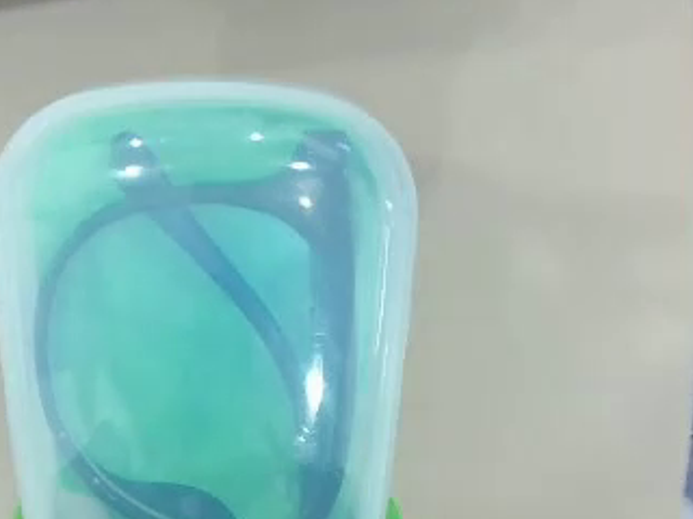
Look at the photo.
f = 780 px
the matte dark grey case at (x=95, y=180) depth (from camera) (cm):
matte dark grey case not found
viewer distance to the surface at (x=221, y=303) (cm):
10.5
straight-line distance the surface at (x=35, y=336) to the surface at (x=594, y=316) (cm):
25.3
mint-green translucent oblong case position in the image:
(x=200, y=344)
